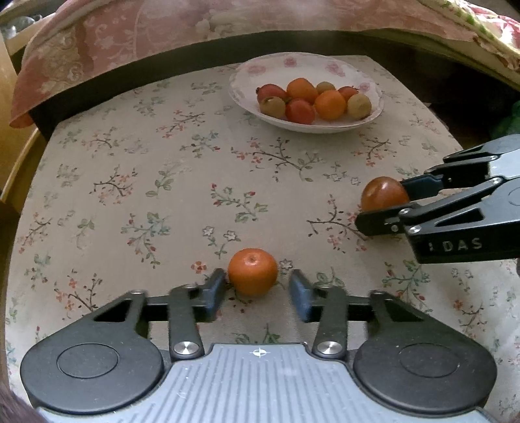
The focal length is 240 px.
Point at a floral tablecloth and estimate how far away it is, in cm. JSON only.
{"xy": [162, 182], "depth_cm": 21.6}
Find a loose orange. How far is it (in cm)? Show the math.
Position in the image: (253, 272)
Opposite edges: (231, 258), (272, 286)
Size in the image = sqrt((272 - 231)**2 + (286 - 258)**2) = 50 px
Physical size ~ 3.2 cm
Distance from the camera = focal length * physical size / size in the image = 240 * 3.2 / 50 = 15.4 cm
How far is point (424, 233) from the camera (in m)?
0.101
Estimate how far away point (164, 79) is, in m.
0.316
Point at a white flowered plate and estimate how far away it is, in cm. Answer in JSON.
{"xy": [305, 60], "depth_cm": 29.1}
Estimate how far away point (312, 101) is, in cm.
24.0
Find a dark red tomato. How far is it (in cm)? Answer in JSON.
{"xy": [384, 193], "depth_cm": 16.3}
